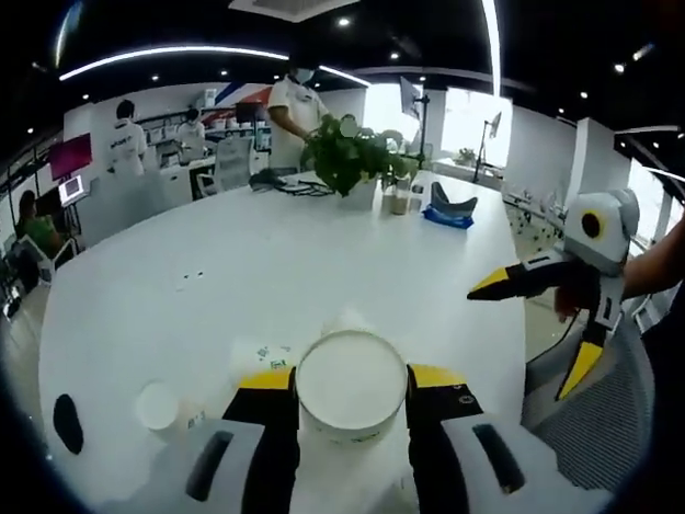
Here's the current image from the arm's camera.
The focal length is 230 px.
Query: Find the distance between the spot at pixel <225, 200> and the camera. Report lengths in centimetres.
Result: Approximately 87.0cm.
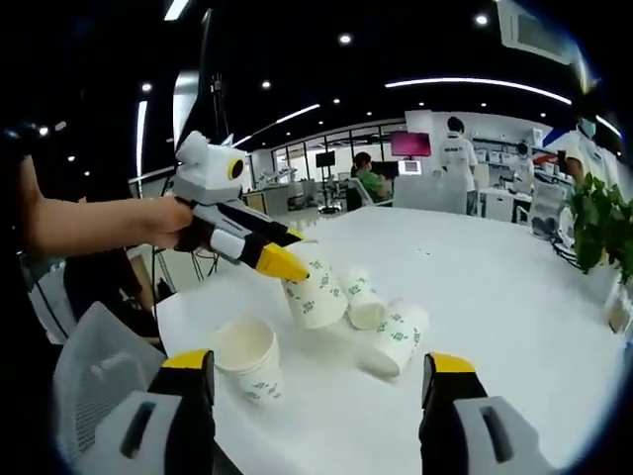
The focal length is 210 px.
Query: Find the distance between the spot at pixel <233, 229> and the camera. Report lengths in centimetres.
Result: Approximately 18.4cm.
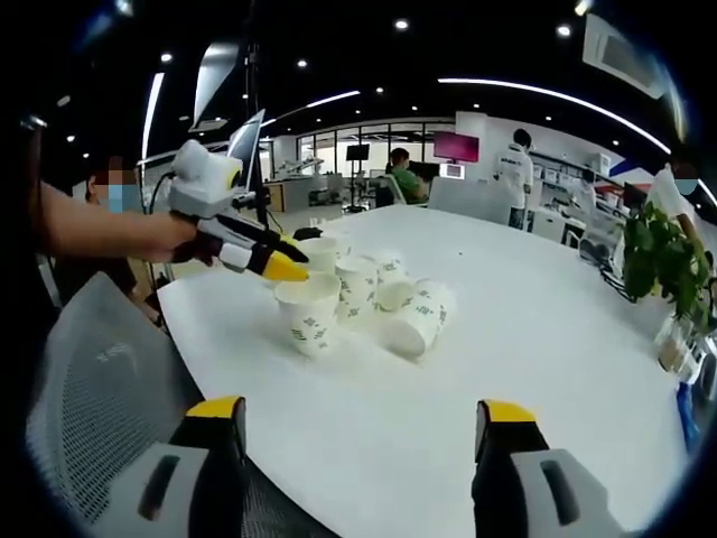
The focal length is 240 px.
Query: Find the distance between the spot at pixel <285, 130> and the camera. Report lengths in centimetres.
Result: Approximately 466.9cm.
